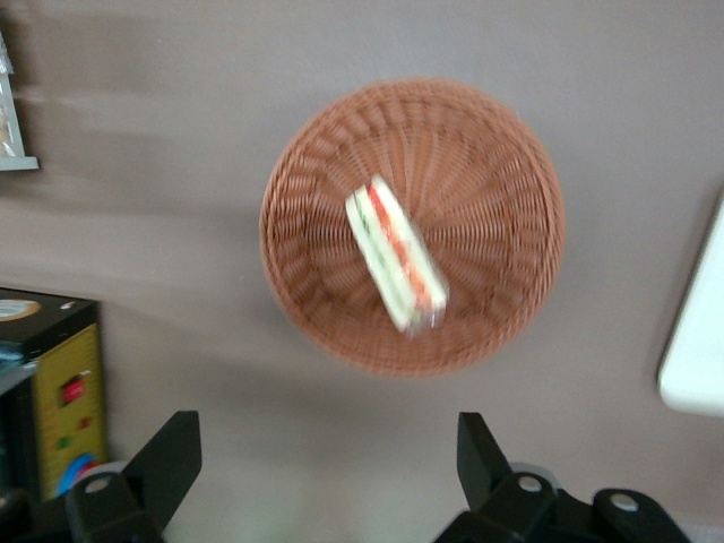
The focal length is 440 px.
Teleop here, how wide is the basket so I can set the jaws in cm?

29

